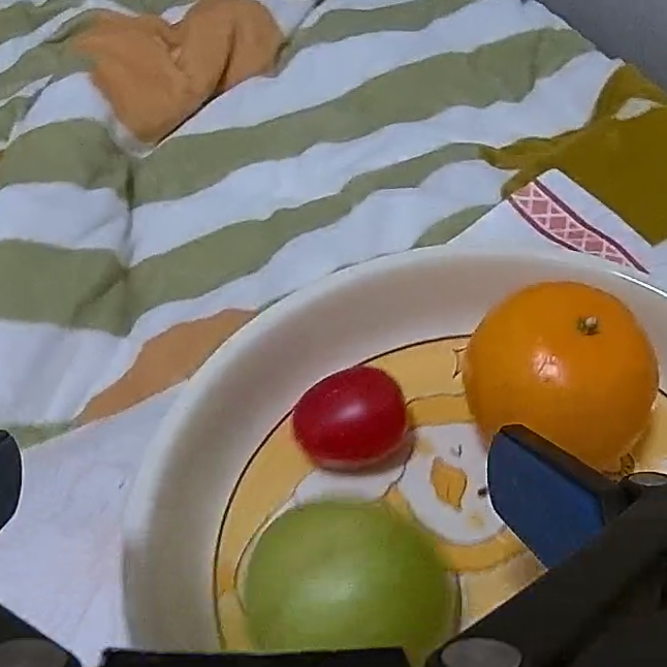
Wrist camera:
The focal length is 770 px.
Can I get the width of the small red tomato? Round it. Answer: 3cm
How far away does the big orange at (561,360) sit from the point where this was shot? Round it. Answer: 20cm
